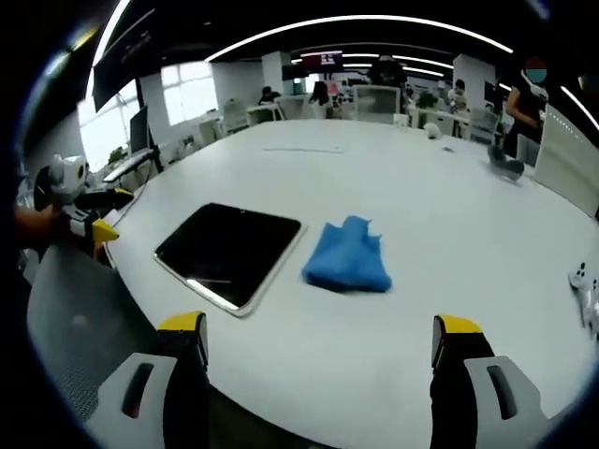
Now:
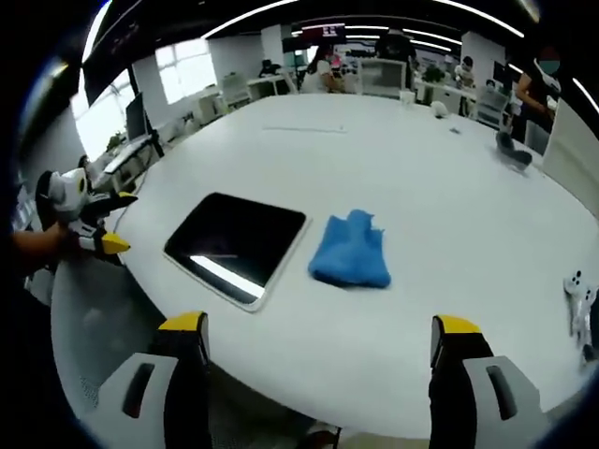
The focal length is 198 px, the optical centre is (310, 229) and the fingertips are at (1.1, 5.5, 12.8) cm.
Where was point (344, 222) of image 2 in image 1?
[340, 229]
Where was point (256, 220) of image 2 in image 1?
[251, 227]
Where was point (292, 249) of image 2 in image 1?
[286, 254]
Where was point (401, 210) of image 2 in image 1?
[397, 220]
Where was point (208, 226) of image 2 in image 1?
[202, 234]
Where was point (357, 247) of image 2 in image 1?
[354, 250]
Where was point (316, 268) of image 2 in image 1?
[312, 271]
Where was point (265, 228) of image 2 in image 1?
[259, 235]
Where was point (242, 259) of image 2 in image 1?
[234, 264]
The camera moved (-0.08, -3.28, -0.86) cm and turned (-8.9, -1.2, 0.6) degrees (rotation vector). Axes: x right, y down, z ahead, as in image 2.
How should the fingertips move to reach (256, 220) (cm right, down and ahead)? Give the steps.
Match in image 1: (251, 227)
Lens distortion: small
With the camera's turn undone = (251, 227) rotated by (8.9, 1.2, -0.6) degrees = (255, 197)
Disparity in y = 197 - 220 = -23 px
Pixels from centre = 197 - 229 = -32 px
Depth = (focal length · move down - pixels from centre · move ahead) / disparity = (198 · (-3.28) - (-32) · (-0.86)) / (-23) = (-649.44 - 27.52) / (-23) = -676.96 / (-23) = 29.4 cm
Right of the camera = (x - centre x) · depth / focal length = (256 - 310) · 29.4 / 198 = -8.0 cm
Down from the camera = (y - centre y) · depth / focal length = (220 - 229) · 29.4 / 198 = -1.3 cm
From the fingertips = (right, down, depth) - fingertips = (-8.0, -1.3, 29.4) - (1.1, 5.5, 12.8) = (-9.1, -6.8, 16.6) cm
Would the fingertips close on that exact spot? no
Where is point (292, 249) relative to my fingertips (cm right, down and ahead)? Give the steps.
Match in image 1: (286, 254)
Lens distortion: small
With the camera's turn undone = (286, 254) rotated by (8.9, 1.2, -0.6) degrees = (290, 223)
Disparity in y = 223 - 249 = -26 px
Pixels from centre = 223 - 229 = -6 px
Depth = (focal length · move down - pixels from centre · move ahead) / disparity = (198 · (-3.28) - (-6) · (-0.86)) / (-26) = (-649.44 - 5.16) / (-26) = -654.6 / (-26) = 25.2 cm
Right of the camera = (x - centre x) · depth / focal length = (292 - 310) · 25.2 / 198 = -2.3 cm
Down from the camera = (y - centre y) · depth / focal length = (249 - 229) · 25.2 / 198 = 2.5 cm
From the fingertips = (right, down, depth) - fingertips = (-2.3, 2.5, 25.2) - (1.1, 5.5, 12.8) = (-3.4, -3.0, 12.4) cm
Would the fingertips close on that exact spot? no
